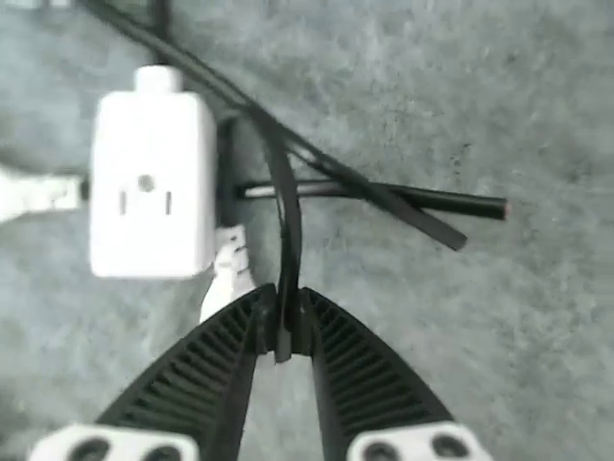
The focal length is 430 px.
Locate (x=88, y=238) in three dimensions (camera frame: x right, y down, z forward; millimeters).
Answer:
(-75, 3, 143)

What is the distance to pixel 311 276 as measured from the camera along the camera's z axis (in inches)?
5.87

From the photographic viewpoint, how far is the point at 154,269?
12.1 centimetres

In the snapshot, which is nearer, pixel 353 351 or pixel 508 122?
pixel 353 351

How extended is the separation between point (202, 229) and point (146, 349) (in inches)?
2.38

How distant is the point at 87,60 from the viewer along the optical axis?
0.426 ft

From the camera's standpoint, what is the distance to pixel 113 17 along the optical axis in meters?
0.126

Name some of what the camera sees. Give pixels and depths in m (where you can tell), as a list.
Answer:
- black cord (286,241)
- socket (152,183): 0.118 m

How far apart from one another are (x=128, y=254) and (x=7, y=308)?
0.065 meters

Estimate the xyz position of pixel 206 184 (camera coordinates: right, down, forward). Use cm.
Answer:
(-3.1, -1.3, 12.1)

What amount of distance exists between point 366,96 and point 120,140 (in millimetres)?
73

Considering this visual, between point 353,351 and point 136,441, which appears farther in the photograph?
point 353,351

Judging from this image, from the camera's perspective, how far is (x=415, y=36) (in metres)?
0.131

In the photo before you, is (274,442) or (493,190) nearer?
(493,190)

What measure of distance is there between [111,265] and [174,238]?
19 mm

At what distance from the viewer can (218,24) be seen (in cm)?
12.9

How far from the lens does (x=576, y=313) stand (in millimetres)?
156

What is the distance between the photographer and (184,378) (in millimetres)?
90
